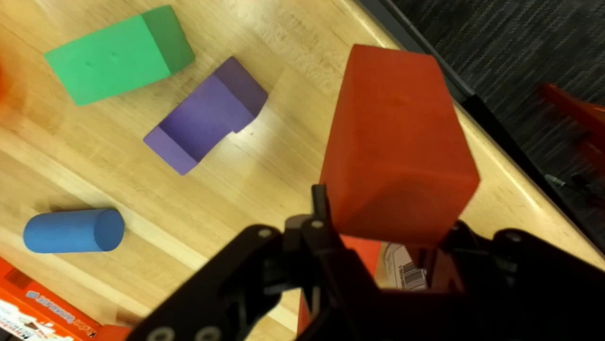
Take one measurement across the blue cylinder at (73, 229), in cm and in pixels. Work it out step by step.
Actual span: about 3.7 cm
Opposite edges: (72, 210), (75, 252)
Span in pixels = sqrt((75 - 72)^2 + (252 - 210)^2) = 42 px
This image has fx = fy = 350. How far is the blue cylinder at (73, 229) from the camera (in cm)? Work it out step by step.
Distance = focal length * actual span / span in pixels = 350 * 3.7 / 42 = 30.8 cm
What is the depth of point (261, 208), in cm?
30.1
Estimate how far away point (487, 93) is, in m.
1.242
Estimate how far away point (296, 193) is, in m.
0.287
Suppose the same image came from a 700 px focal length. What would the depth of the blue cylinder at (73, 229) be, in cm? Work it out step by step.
Distance = focal length * actual span / span in pixels = 700 * 3.7 / 42 = 61.7 cm
